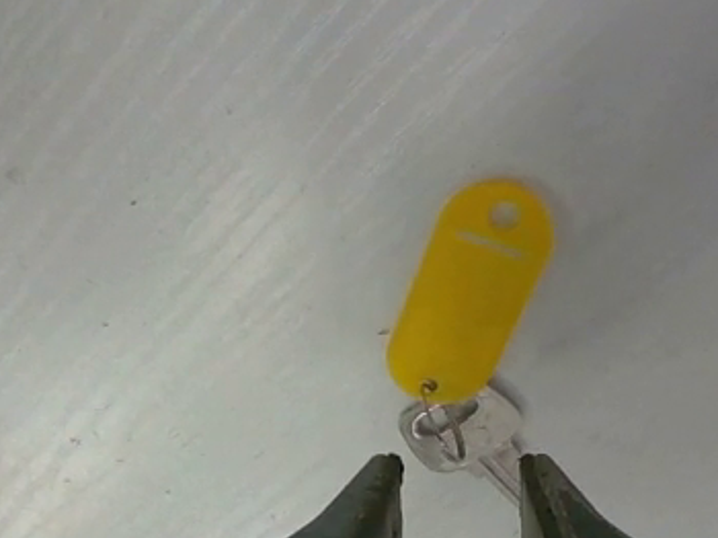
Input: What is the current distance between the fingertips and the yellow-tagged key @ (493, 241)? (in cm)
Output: approximately 4.2 centimetres
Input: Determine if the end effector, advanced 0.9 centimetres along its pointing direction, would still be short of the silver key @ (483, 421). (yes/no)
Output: yes
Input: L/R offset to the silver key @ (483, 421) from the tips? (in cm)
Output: 0.4 centimetres to the right
